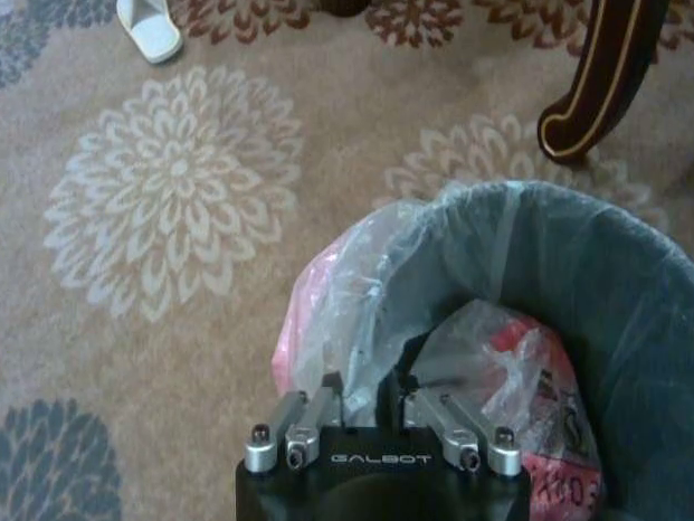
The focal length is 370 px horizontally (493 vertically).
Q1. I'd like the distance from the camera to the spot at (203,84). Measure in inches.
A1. I'd estimate 32.3 inches.

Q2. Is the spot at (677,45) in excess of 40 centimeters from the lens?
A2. Yes

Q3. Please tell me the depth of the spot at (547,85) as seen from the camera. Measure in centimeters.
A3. It's 70.6 centimeters away.

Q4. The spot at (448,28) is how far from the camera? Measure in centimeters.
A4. It's about 81.8 centimeters away.

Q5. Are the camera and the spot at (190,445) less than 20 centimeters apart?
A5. No

